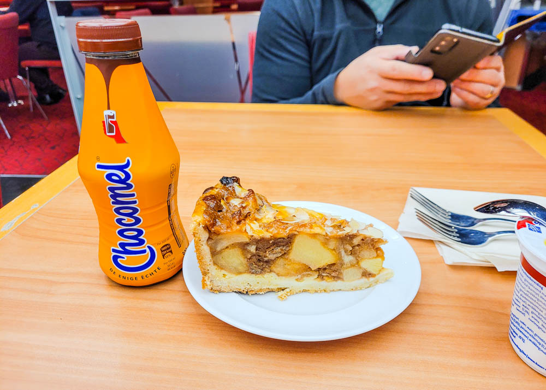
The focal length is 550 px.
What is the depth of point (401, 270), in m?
0.384
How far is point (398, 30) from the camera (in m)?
0.883
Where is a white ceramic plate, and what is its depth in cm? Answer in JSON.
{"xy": [317, 306], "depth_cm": 36.7}
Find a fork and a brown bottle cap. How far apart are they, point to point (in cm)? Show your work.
Fork: pixel (449, 214), depth ≈ 45.4 cm
Brown bottle cap: pixel (108, 35), depth ≈ 31.9 cm
Gap in the image plane ≈ 26.4 cm
Depth gap = 45.4 - 31.9 = 13.5 cm
Total distance = sqrt(gap in the image plane^2 + depth gap^2) = sqrt(26.4^2 + 13.5^2) = 29.7 cm
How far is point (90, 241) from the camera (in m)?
0.443
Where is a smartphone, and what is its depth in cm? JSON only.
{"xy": [453, 51], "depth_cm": 64.2}
